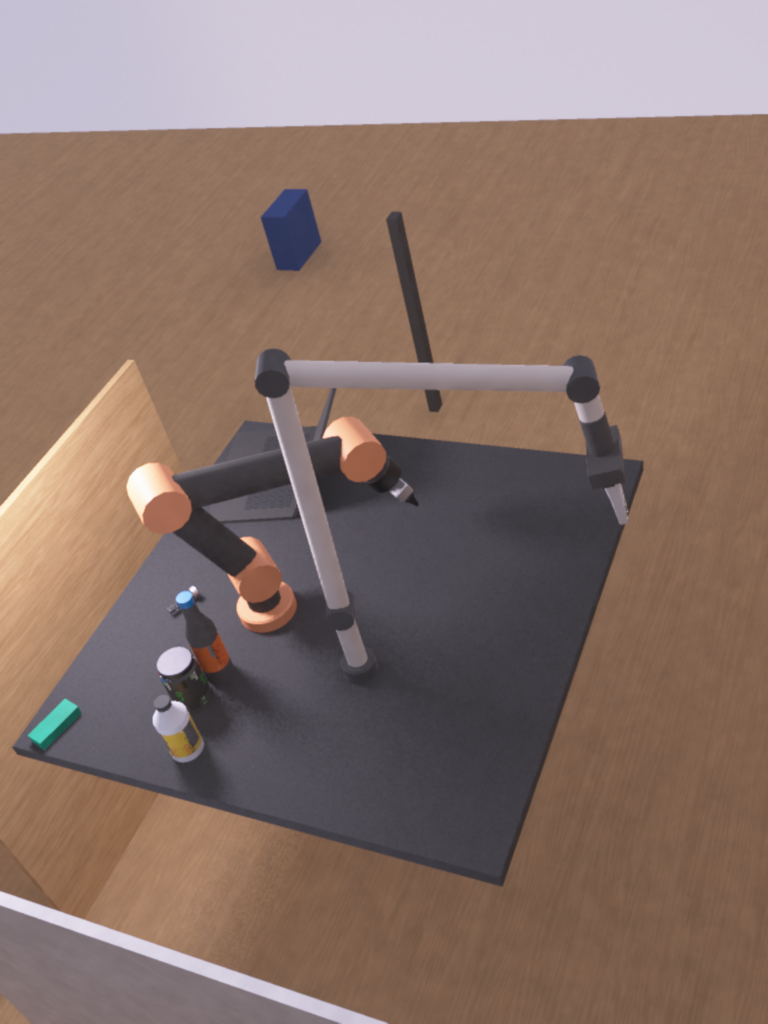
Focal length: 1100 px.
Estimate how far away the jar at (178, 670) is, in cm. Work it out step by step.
True size ≈ 12.6 cm
Edges: (169, 650), (197, 707)
Apparent size = √((197 - 169)² + (707 - 650)²) = 64 px
Distance = focal length × true size / apparent size = 1100 × 12.6 / 64 = 216.6 cm
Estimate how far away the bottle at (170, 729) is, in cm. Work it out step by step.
True size ≈ 6.5 cm
Edges: (160, 736), (191, 719)
Apparent size = √((191 - 160)² + (736 - 719)²) = 35 px
Distance = focal length × true size / apparent size = 1100 × 6.5 / 35 = 204.3 cm
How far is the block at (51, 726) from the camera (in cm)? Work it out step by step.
True size ≈ 10.6 cm
Edges: (35, 743), (74, 704)
Apparent size = √((74 - 35)² + (743 - 704)²) = 55 px
Distance = focal length × true size / apparent size = 1100 × 10.6 / 55 = 212.0 cm
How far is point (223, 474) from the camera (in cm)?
205.7
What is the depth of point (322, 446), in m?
2.135
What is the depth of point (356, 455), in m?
2.135
